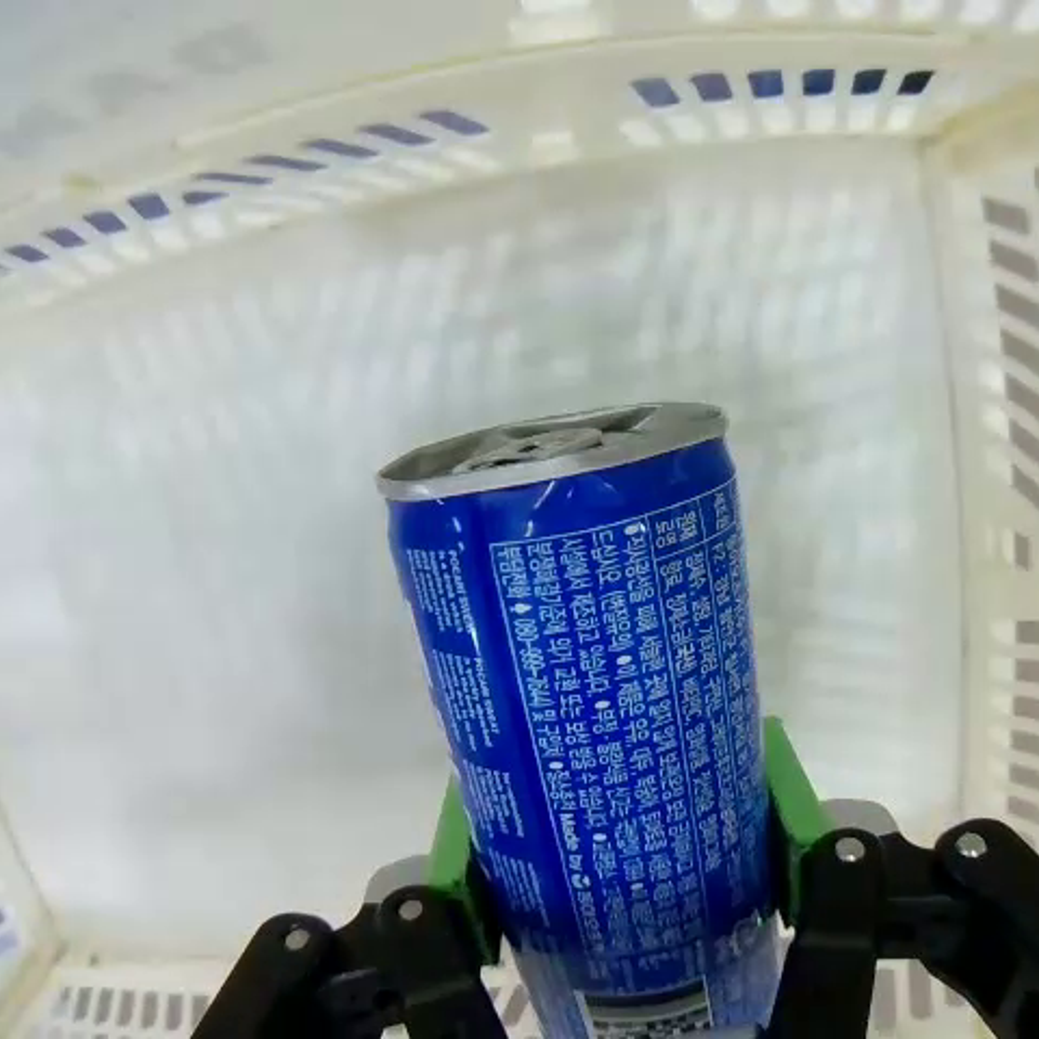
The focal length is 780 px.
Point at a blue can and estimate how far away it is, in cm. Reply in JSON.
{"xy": [568, 550], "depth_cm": 9.1}
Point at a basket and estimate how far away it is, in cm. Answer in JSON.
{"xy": [226, 254], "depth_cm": 18.2}
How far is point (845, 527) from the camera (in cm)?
21.4
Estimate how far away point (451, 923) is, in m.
0.10
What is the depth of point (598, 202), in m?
0.18
